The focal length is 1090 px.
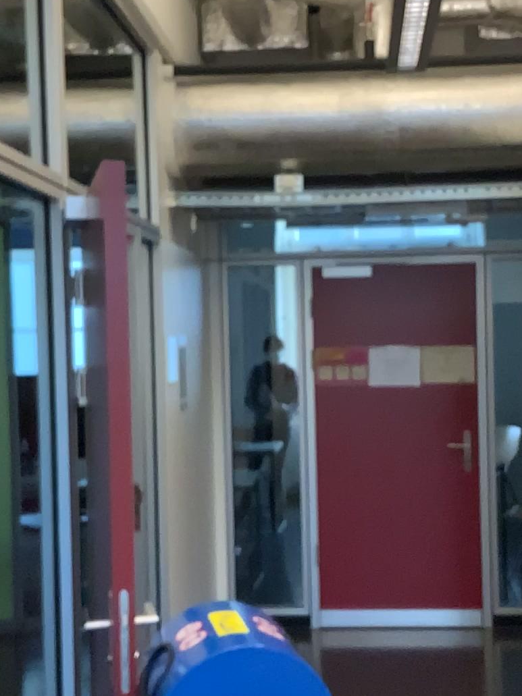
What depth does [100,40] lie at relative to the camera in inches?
179

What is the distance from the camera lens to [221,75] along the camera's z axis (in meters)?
4.96

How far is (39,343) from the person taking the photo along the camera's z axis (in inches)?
129

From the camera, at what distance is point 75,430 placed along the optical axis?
3337 mm

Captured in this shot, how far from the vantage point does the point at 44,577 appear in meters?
3.26

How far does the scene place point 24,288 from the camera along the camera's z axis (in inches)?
131

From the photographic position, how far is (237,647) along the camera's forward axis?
2.16m

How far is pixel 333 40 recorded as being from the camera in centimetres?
497
